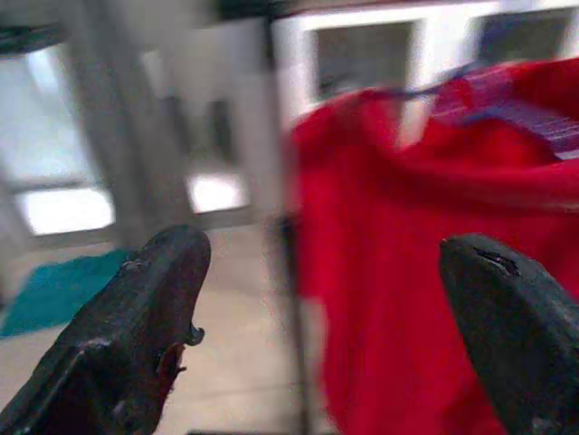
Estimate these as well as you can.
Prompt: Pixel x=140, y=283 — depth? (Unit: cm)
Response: 7 cm

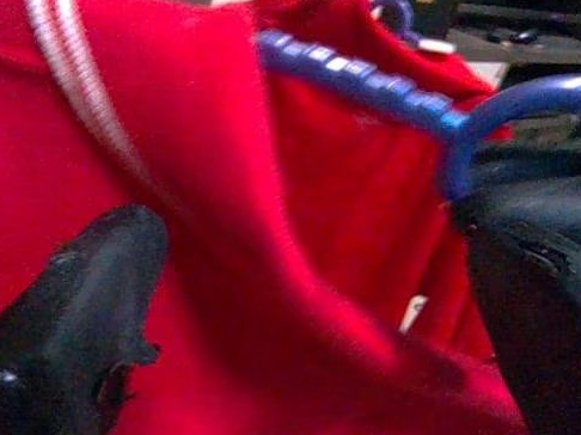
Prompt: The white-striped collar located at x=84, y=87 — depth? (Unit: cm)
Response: 10 cm

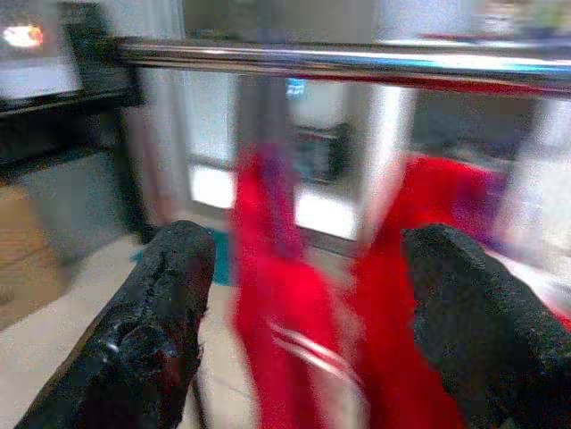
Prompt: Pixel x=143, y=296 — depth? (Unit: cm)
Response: 7 cm

